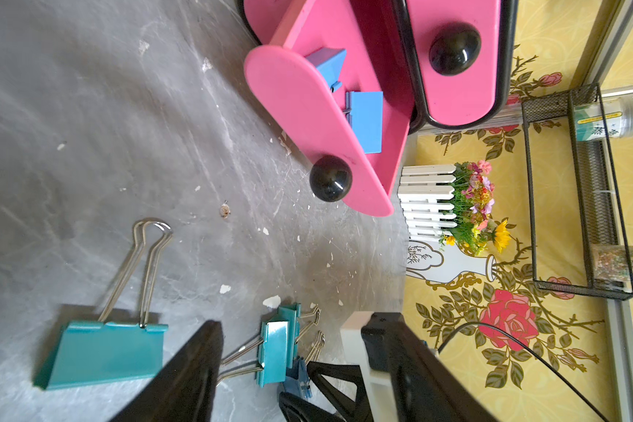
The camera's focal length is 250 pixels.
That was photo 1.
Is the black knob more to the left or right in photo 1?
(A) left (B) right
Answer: B
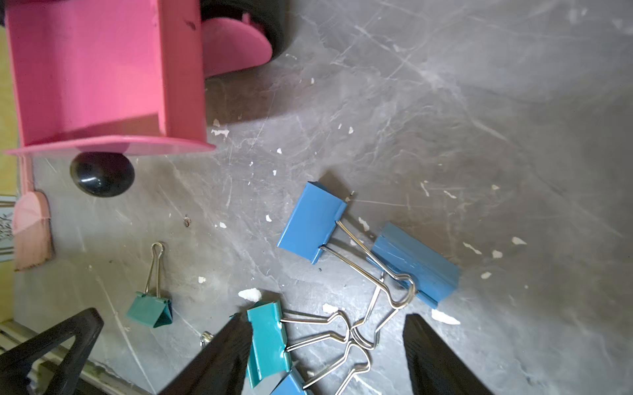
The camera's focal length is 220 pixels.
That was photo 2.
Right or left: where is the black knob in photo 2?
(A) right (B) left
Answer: B
